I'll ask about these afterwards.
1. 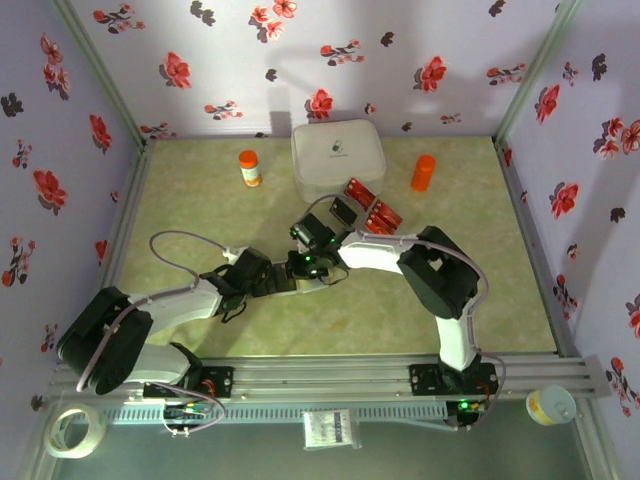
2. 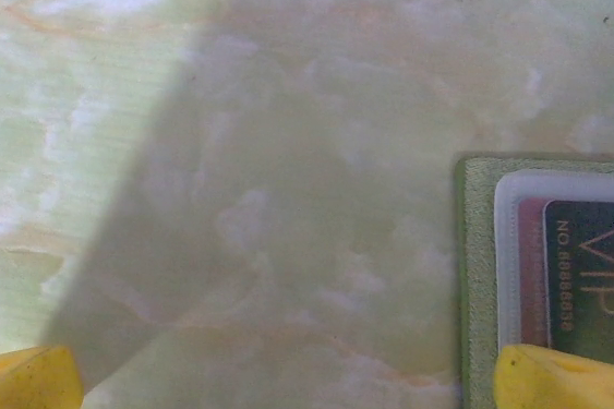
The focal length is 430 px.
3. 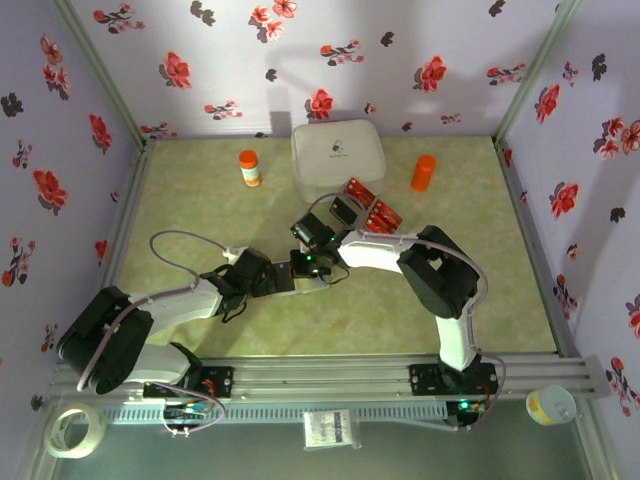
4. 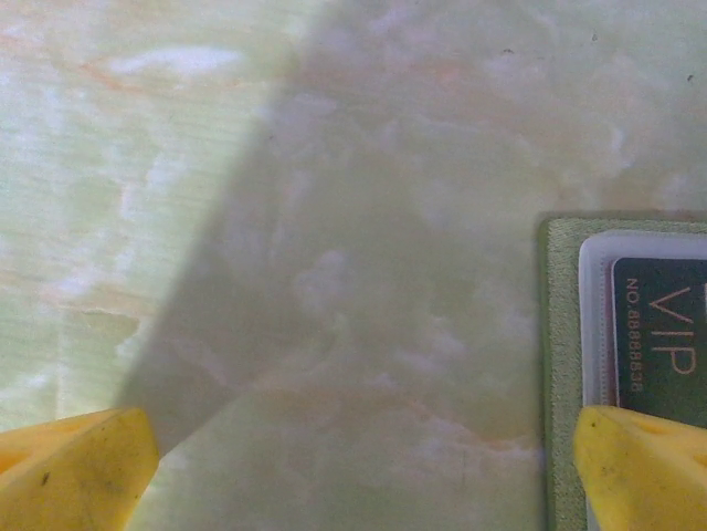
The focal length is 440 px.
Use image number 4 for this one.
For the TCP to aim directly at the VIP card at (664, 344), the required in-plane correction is 2.8 inches to the right and 0.3 inches up.
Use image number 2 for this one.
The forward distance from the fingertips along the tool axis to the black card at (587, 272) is 0.6 inches.
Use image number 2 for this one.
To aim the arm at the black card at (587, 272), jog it 2.9 inches to the right and 0.3 inches up.
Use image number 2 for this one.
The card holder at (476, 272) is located 2.0 inches from the end effector's fingertips.
